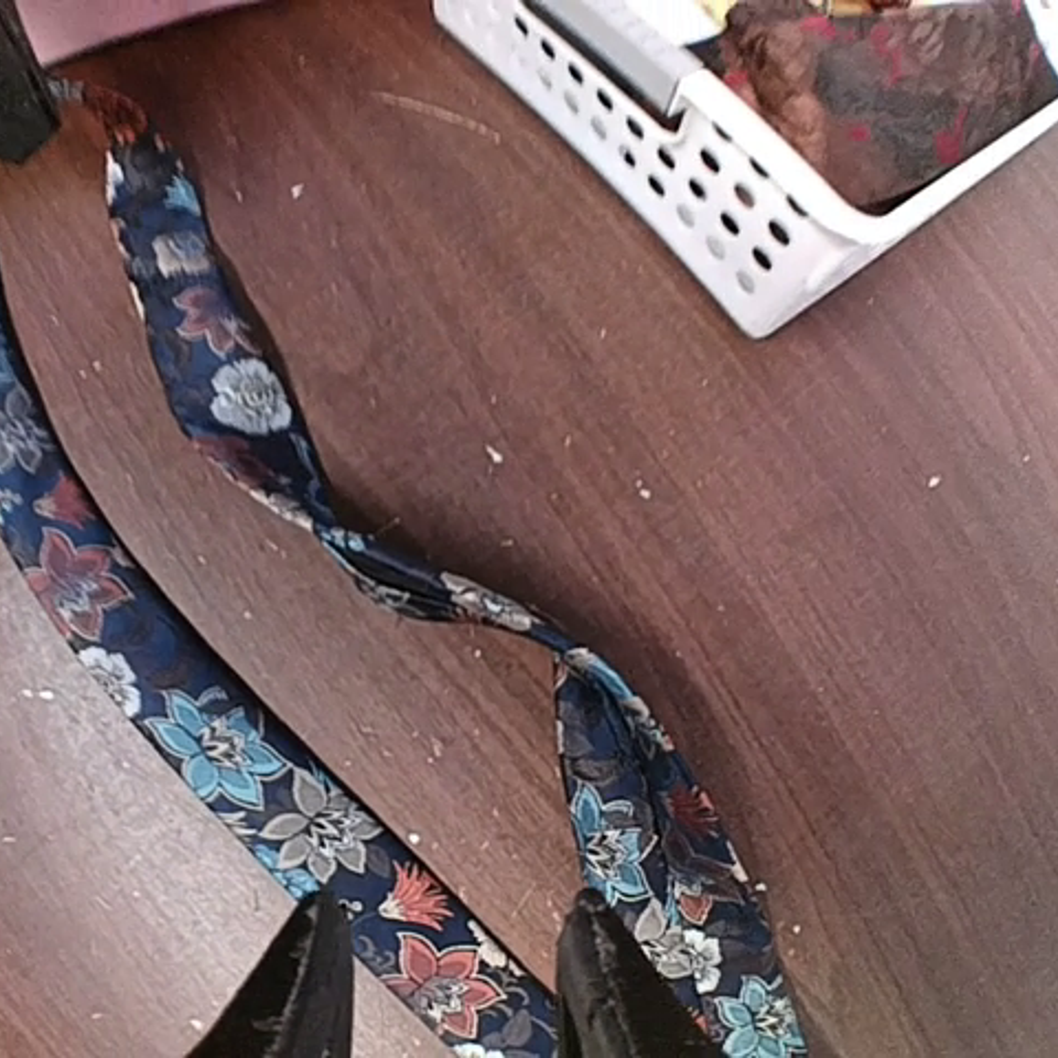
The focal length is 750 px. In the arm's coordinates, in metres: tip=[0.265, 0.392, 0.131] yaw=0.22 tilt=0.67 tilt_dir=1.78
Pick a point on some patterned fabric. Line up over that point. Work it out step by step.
Patterned fabric: at (653, 843)
Where the gripper would land: (450, 815)
Error right in the picture ~ 0.059 m
Error up in the picture ~ -0.011 m
Picture right, in the arm's axes = (cos(yaw), sin(yaw)) = (cos(0.22), sin(0.22)) = (0.976, 0.218)
Picture up, in the arm's axes = (-sin(yaw), cos(yaw)) = (-0.218, 0.976)
Move = error right * picture right + error up * picture up = 0.059 * (0.976, 0.218) + (-0.011) * (-0.218, 0.976) = (0.060, 0.002) m
New position = tip + move = (0.265, 0.392) + (0.060, 0.002) = (0.325, 0.394) m
Distance to move = sqrt(0.060**2 + 0.002**2) = 0.060 m
Lined up to begin with (within 0.02 m)? 0.060 >= 0.02, so no
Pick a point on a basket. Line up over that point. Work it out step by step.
Basket: at (750, 219)
Where the gripper would land: (450, 815)
Error right in the picture ~ 0.091 m
Error up in the picture ~ 0.162 m
Picture right, in the arm's axes = (cos(yaw), sin(yaw)) = (cos(0.22), sin(0.22)) = (0.976, 0.218)
Picture up, in the arm's axes = (-sin(yaw), cos(yaw)) = (-0.218, 0.976)
Move = error right * picture right + error up * picture up = 0.091 * (0.976, 0.218) + 0.162 * (-0.218, 0.976) = (0.053, 0.178) m
New position = tip + move = (0.265, 0.392) + (0.053, 0.178) = (0.318, 0.570) m
Distance to move = sqrt(0.053**2 + 0.178**2) = 0.186 m
Lined up to begin with (within 0.02 m)? 0.186 >= 0.02, so no
